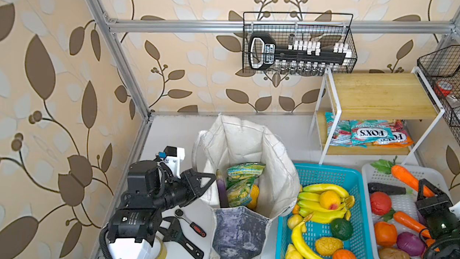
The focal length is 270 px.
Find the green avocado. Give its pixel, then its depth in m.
(341, 229), 0.831 m
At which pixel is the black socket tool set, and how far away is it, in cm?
(302, 56), 84.3 cm
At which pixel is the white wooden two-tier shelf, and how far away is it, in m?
(357, 114), 0.762 m
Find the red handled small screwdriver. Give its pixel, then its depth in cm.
(193, 225), 89.3 cm
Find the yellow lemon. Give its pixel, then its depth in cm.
(295, 219), 86.0 cm
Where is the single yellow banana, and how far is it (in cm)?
(296, 235), 80.5 cm
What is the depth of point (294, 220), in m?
0.857
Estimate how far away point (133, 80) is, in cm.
112.0
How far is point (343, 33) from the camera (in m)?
0.936
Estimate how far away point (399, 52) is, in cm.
103.0
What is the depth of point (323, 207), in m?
0.879
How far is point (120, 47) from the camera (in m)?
1.011
